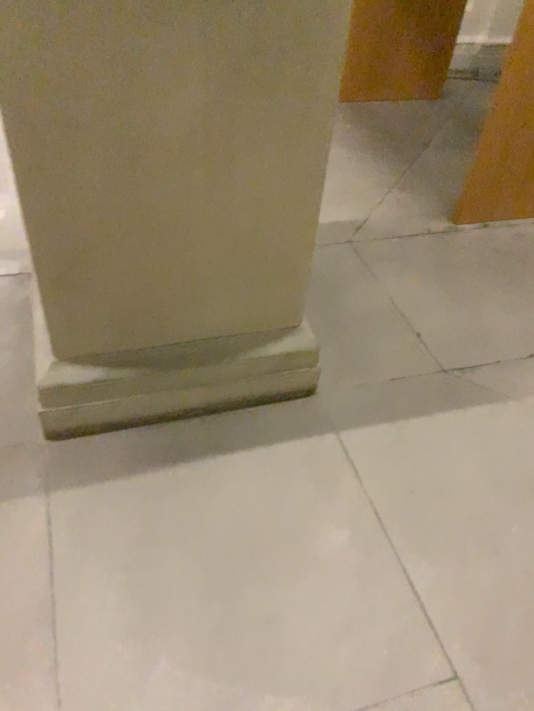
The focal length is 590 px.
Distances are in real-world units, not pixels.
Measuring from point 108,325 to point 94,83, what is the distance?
2.04 ft

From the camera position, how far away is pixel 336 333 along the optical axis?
7.09 ft

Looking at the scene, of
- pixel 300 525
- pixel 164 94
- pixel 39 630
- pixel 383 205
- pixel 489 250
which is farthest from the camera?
pixel 383 205

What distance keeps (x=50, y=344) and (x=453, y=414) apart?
1250 mm

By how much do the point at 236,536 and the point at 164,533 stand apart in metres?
0.19

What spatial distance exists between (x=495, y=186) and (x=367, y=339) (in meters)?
1.16

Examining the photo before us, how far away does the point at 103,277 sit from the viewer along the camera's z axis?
148cm

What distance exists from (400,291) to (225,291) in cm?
102

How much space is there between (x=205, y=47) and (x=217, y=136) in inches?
7.5

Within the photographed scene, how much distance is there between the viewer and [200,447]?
1.73m

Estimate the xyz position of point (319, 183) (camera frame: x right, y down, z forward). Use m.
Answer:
(0.14, -0.41, 1.48)

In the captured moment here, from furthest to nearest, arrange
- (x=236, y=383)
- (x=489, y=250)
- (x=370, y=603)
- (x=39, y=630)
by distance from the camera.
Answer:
(x=489, y=250) > (x=236, y=383) > (x=370, y=603) > (x=39, y=630)

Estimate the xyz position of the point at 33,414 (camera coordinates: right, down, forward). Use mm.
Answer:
(-706, 200, 1792)

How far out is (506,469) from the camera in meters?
1.76

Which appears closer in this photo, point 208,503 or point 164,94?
point 164,94

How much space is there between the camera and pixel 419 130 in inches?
146

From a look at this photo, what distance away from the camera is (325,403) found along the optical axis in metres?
1.90

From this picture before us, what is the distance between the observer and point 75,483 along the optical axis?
5.26 feet

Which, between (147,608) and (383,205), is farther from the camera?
(383,205)

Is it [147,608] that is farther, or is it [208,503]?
[208,503]

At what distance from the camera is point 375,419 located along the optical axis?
188cm

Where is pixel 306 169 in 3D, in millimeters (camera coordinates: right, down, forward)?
(98, -439, 1449)

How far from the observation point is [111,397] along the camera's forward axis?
5.52 feet
